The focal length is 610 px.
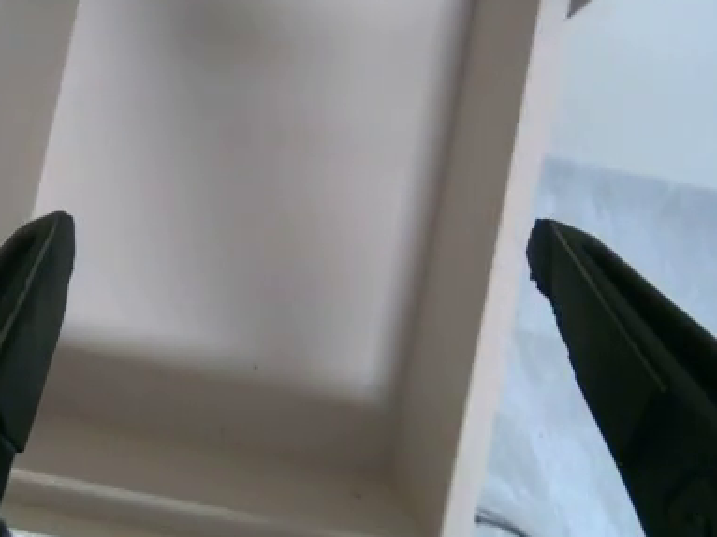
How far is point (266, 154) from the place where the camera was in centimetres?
50.4

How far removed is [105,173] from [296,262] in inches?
6.84

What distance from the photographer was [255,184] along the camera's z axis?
50.3 centimetres

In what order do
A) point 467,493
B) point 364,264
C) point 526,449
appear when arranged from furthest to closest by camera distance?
1. point 526,449
2. point 364,264
3. point 467,493

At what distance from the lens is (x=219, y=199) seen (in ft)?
1.630

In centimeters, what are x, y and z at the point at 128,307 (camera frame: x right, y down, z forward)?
(-18.7, 3.2, 47.6)

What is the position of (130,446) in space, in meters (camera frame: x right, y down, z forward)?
(-0.165, 0.129, 0.426)

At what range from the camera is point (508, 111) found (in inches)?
15.24

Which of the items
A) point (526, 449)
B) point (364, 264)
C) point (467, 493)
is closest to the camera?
point (467, 493)

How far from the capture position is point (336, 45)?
48.6 cm

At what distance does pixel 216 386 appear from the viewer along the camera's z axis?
485 mm

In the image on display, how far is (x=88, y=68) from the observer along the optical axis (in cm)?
46.4

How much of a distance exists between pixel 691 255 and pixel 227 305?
74.9 centimetres

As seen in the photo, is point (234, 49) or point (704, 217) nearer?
point (234, 49)

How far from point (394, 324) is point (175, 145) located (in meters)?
0.234

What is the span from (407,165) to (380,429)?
0.217 meters

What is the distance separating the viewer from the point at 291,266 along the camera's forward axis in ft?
1.654

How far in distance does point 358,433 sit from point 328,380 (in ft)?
0.158

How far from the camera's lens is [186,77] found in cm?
48.7

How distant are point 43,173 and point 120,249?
3.42 inches

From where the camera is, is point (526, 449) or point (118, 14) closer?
point (118, 14)

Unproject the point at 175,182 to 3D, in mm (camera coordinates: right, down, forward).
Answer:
(-152, -71, 489)

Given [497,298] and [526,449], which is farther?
[526,449]
